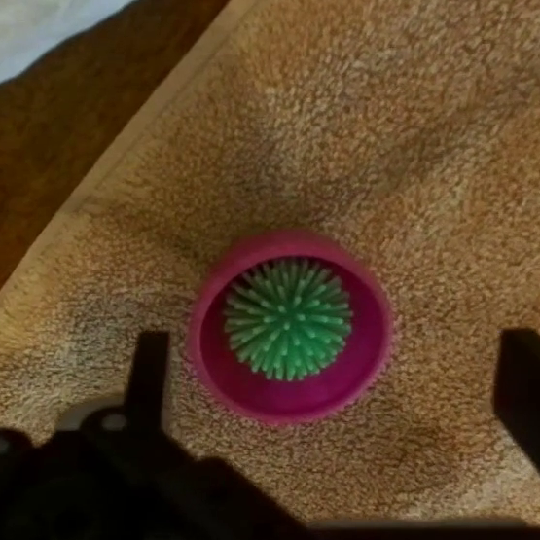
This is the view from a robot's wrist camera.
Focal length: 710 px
Prompt: Would you mind estimating how wide the purple bowl is? (in centimetres) A rough figure will do. Say it as you would aloud.
Response: Six centimetres.

Prompt: Give me the depth of the green ball. (in centimetres) A rough figure will do. Say it as you would aloud.
Response: Twenty centimetres.

Prompt: How far back from the lens is the purple bowl? (in centimetres) A rough figure will do. Say it as you would aloud.
Response: Twenty-two centimetres.

